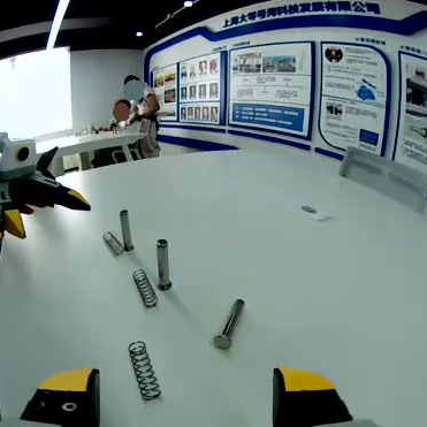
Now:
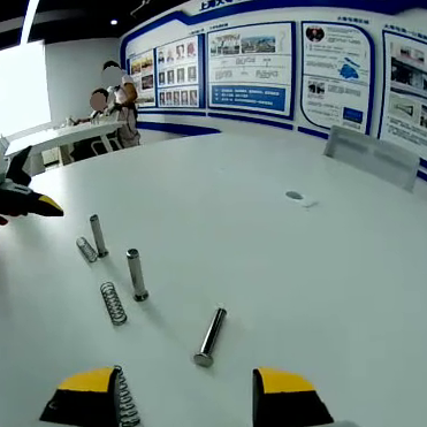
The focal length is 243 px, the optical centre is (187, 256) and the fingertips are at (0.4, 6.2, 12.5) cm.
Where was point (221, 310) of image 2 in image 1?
[239, 301]
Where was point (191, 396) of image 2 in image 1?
[209, 375]
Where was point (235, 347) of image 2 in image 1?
[250, 336]
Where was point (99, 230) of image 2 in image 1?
[127, 225]
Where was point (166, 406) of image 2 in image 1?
[185, 382]
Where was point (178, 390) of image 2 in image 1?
[198, 369]
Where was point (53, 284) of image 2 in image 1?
[78, 272]
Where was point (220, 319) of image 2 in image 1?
[238, 308]
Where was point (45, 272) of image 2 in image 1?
[70, 261]
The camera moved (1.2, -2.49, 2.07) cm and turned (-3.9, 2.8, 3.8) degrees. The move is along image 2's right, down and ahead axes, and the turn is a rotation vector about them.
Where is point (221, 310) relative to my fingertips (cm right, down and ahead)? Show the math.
Match in image 1: (239, 301)
Lens distortion: small
Corrected for the turn = (239, 301) rotated by (3.9, -2.8, -3.8) degrees = (229, 281)
Parallax in y = 281 - 310 = -29 px
Pixels from centre = 281 - 256 = 25 px
Depth = (focal length * move down - pixels from centre * move ahead) / parallax = (243 * (-2.49) - 25 * 2.07) / (-29) = (-605.07 - 51.75) / (-29) = -656.82 / (-29) = 22.6 cm
Right of the camera ~ 3.2 cm
Down from the camera ~ 5.2 cm
From the fingertips = (right, down, depth) - fingertips = (3.2, 5.2, 22.6) - (0.4, 6.2, 12.5) = (2.8, -1.0, 10.1) cm
If I closed now, would that point be between the fingertips? no
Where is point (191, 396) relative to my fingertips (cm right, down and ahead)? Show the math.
Match in image 1: (209, 375)
Lens distortion: too large to triangulate
Depth by eye ~ 16.6 cm
Right of the camera ~ 0.3 cm
Down from the camera ~ 10.9 cm
From the fingertips = (right, down, depth) - fingertips = (0.3, 10.9, 16.6) - (0.4, 6.2, 12.5) = (-0.1, 4.7, 4.1) cm
If I closed now, would that point be between the fingertips? no
